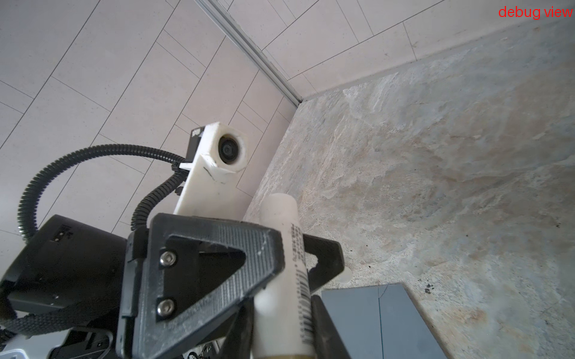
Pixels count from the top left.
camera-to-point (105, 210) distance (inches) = 21.3
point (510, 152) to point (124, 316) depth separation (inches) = 5.6
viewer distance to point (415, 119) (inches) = 14.3
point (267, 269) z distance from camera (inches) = 2.8
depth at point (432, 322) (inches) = 9.2
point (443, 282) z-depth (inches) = 9.5
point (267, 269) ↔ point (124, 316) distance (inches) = 3.7
